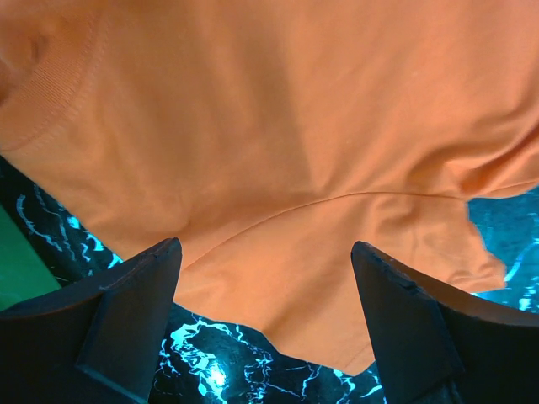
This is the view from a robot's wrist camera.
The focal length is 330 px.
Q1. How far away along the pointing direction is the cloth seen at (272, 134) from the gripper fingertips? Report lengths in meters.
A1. 0.064 m.

